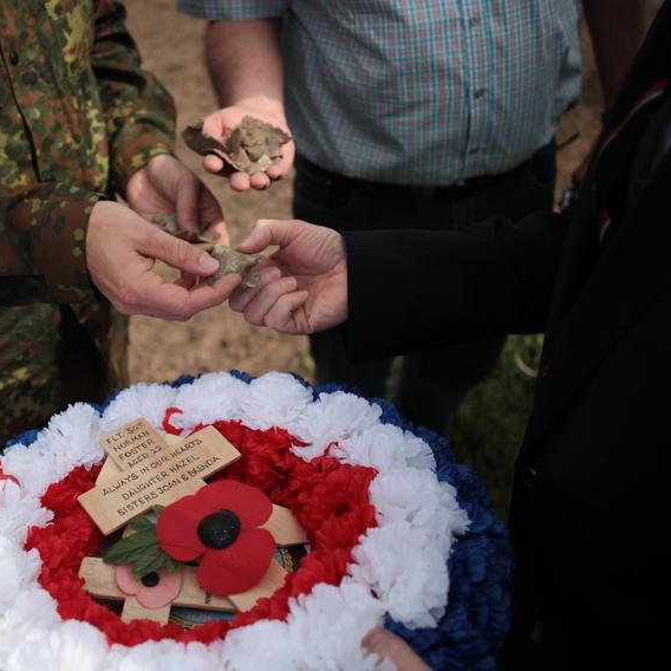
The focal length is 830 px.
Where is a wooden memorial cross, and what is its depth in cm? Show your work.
Position in the image: (163, 484)
Edges: (104, 437), (251, 607)
Size in the image = √((251 − 104)² + (607 − 437)²) = 225 px
Actual size ≈ 20.9 cm
Depth = focal length × actual size ÷ size in the image = 830 × 20.9 ÷ 225 = 77.1 cm
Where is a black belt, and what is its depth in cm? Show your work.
Position in the image: (415, 190)
Edges: (299, 171), (554, 148)
Size in the image = √((554 − 299)² + (171 − 148)²) = 256 px
Actual size ≈ 39.9 cm
Depth = focal length × actual size ÷ size in the image = 830 × 39.9 ÷ 256 = 129.4 cm
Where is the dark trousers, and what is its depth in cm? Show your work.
Position in the image: (417, 210)
Edges: (403, 414), (431, 189)
Size in the image = √((431 − 403)² + (414 − 189)²) = 227 px
Actual size ≈ 37.0 cm
Depth = focal length × actual size ÷ size in the image = 830 × 37.0 ÷ 227 = 135.3 cm
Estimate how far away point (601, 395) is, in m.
0.678
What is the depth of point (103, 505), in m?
0.759
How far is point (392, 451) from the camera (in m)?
0.778
